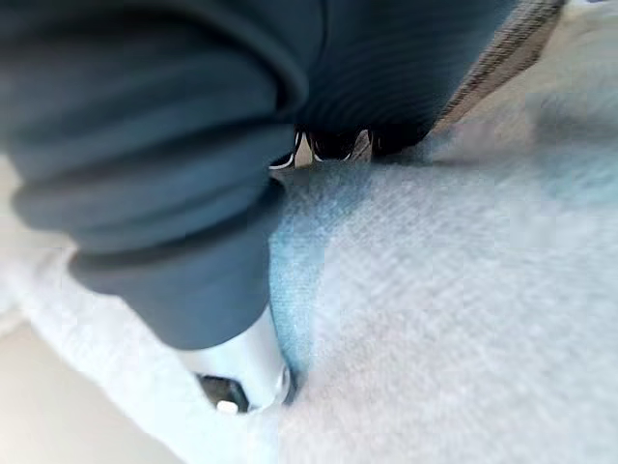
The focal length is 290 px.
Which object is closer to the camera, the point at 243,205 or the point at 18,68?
the point at 18,68

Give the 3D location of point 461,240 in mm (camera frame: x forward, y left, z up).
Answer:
(83, -45, 1)

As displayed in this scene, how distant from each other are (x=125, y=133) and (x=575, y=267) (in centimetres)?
9.8

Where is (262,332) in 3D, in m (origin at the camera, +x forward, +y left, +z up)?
(0.081, 0.011, -0.025)

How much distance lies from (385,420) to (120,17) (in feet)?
0.299

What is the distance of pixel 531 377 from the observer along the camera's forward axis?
0.201 ft

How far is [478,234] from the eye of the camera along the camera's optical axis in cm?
8.2

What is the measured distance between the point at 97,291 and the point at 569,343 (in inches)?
3.91

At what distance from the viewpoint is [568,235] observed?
0.245ft

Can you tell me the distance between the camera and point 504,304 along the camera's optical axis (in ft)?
0.233

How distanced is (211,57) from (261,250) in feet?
0.128

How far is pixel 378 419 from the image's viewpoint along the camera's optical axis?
7.4cm

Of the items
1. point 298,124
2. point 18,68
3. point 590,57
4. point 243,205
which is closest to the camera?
point 18,68

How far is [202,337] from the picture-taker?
2.89 inches

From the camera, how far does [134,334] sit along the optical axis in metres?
0.103

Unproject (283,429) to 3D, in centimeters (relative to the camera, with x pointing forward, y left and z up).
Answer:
(8.9, 0.6, -5.7)

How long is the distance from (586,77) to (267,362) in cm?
14.2

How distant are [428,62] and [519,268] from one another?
0.055 m

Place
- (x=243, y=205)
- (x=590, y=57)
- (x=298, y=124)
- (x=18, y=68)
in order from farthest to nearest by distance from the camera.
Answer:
(x=590, y=57) > (x=298, y=124) > (x=243, y=205) > (x=18, y=68)

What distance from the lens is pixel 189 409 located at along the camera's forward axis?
10.3 centimetres

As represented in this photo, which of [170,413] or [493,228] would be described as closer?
[493,228]

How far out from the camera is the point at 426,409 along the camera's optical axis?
6.8cm

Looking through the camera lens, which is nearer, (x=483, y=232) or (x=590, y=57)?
(x=483, y=232)
